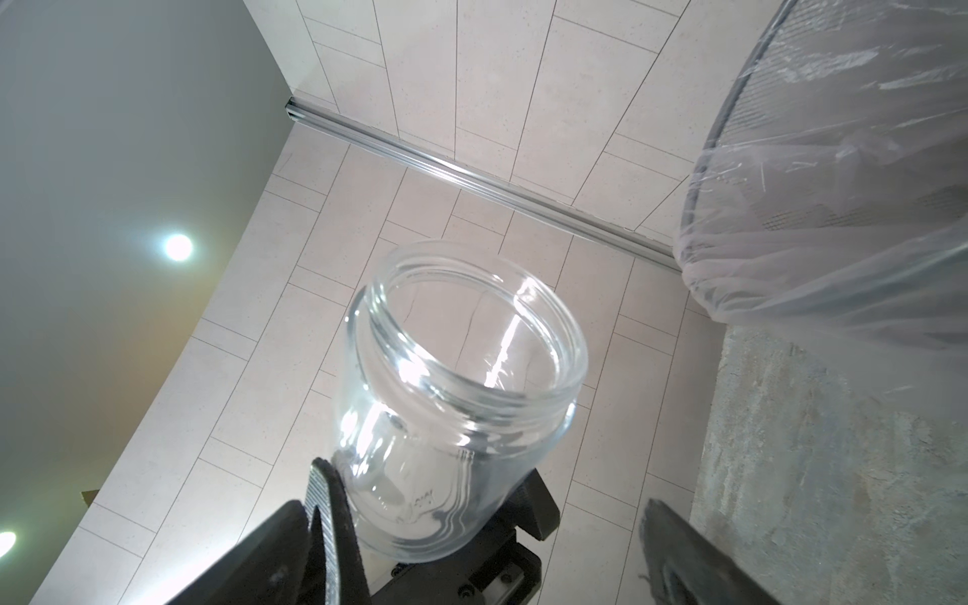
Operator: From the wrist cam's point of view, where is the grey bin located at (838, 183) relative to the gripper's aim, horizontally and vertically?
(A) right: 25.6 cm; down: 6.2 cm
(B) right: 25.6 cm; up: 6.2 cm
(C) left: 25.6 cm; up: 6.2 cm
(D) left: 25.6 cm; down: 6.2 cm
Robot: B
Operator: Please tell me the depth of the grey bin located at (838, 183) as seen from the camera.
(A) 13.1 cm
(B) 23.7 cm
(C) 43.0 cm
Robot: B
